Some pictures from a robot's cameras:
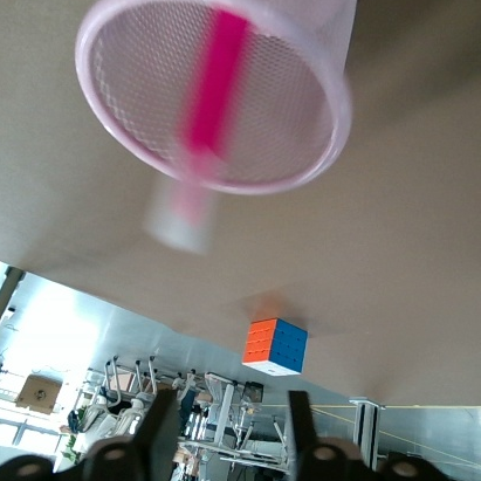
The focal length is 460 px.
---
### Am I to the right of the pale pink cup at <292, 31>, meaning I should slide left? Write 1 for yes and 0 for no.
0

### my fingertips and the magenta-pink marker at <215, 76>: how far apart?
around 12.1cm

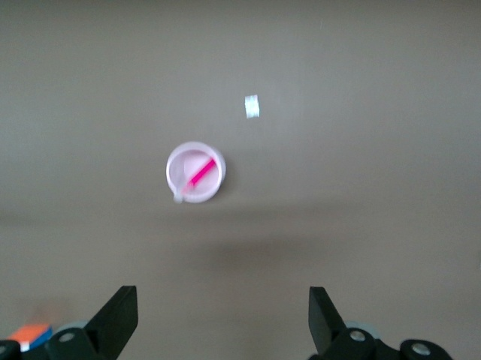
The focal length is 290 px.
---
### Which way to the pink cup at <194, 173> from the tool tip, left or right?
left

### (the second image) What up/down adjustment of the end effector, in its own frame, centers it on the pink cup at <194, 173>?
up by 4.9cm

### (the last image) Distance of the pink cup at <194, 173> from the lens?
around 53.2cm

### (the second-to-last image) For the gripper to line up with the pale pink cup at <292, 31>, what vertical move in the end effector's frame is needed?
up by 11.8cm

